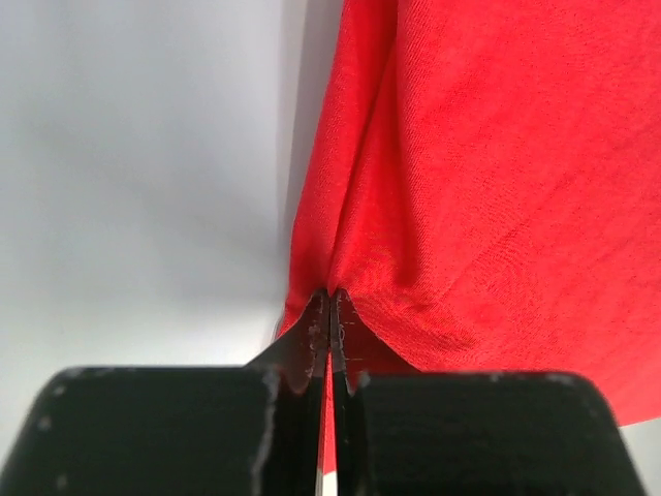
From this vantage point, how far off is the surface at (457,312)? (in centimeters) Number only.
15.5
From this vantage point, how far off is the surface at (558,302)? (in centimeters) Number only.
16.9
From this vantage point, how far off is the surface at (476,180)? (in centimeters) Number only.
13.0
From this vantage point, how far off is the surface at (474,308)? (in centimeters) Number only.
15.7
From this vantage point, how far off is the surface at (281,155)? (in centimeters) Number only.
11.7
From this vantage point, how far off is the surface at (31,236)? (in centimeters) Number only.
10.6
